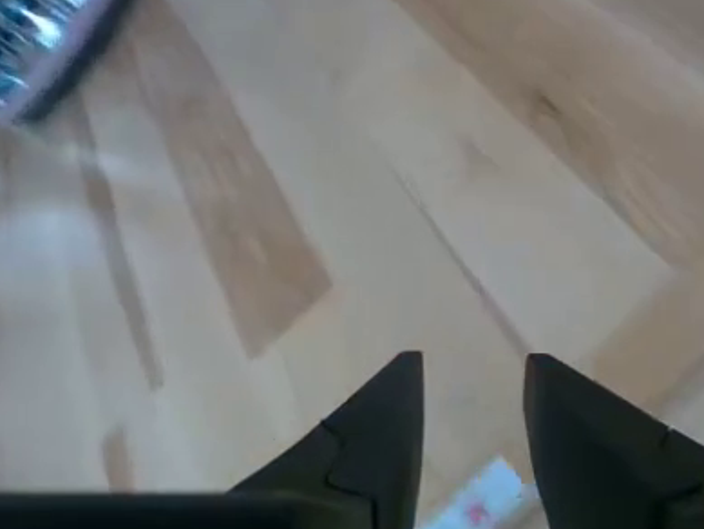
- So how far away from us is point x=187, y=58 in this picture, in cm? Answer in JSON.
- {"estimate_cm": 33.9}
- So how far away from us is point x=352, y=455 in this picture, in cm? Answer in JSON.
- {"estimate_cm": 6.5}
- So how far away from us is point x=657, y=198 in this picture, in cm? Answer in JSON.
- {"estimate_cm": 15.5}
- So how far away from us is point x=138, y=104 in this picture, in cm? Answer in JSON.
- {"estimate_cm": 35.4}
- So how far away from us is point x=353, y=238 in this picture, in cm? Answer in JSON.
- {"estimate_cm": 22.0}
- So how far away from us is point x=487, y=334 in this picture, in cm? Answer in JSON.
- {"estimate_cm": 17.5}
